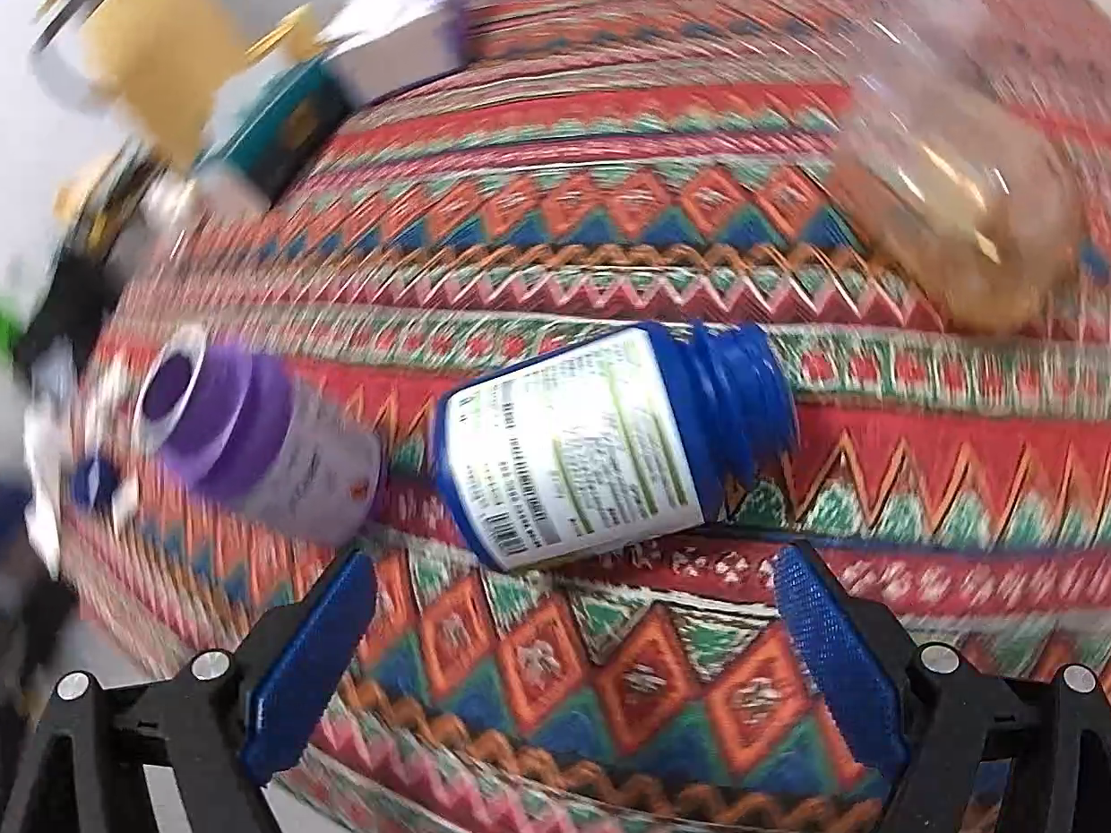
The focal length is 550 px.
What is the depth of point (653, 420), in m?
0.140
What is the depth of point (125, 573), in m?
0.253
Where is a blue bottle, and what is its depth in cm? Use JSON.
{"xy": [592, 447], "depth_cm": 14.0}
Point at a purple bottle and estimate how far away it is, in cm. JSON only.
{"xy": [245, 435], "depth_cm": 15.7}
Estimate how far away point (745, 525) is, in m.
0.176
